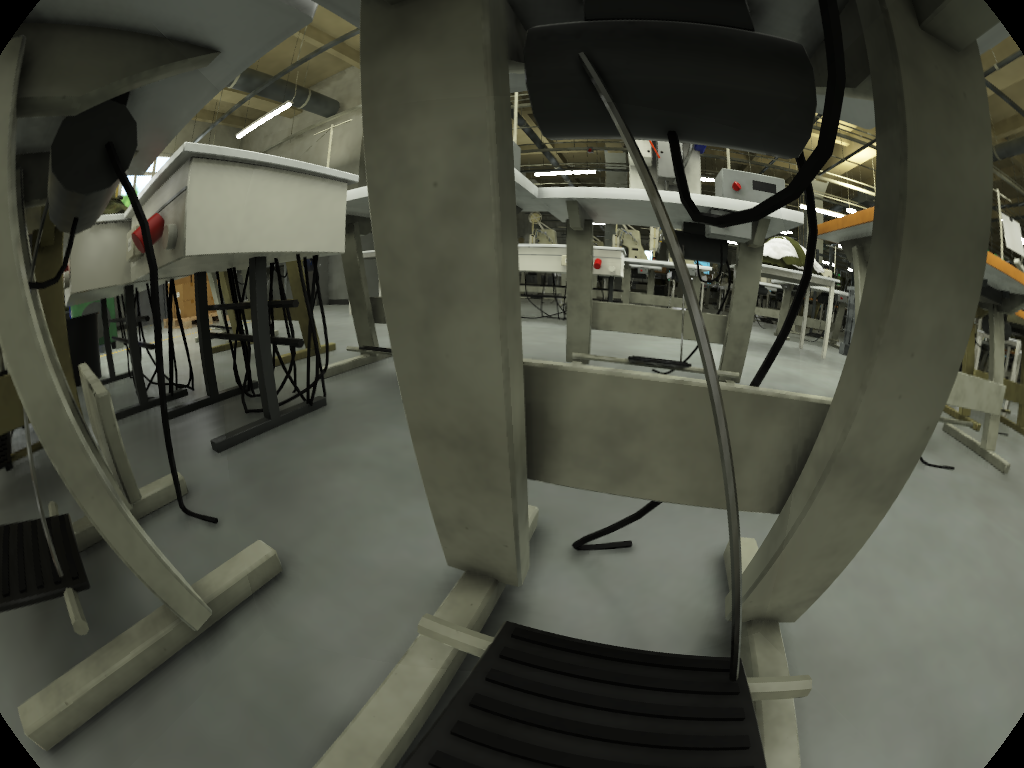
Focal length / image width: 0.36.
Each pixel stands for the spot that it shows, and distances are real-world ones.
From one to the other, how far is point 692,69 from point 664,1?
10.2 centimetres

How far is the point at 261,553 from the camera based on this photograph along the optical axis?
0.410 meters

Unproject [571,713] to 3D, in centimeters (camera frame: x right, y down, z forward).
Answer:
(4.3, 24.0, 18.9)

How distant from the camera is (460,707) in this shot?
189 millimetres

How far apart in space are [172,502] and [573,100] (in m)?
0.960

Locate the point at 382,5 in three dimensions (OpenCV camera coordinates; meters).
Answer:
(-0.097, -0.283, 0.156)

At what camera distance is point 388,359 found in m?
1.826

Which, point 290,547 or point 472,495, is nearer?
point 472,495

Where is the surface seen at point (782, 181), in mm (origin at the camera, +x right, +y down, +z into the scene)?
(992, -743, 942)

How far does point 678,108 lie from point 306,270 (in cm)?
113.5

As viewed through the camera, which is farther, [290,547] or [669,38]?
[290,547]

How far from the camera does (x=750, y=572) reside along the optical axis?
31.4 centimetres

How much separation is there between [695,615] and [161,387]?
2.566 feet

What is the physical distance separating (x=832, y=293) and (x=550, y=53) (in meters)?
3.671

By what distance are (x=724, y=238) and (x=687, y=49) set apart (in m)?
1.130

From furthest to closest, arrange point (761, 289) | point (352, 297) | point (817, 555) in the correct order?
point (761, 289), point (352, 297), point (817, 555)

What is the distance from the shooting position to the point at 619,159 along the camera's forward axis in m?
8.706

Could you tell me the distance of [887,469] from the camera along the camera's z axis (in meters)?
0.187

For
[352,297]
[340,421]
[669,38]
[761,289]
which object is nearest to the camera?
[669,38]

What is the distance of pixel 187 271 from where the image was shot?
2.759ft

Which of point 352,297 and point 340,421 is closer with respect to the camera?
point 340,421

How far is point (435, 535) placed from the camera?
22.54 inches

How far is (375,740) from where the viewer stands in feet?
0.653
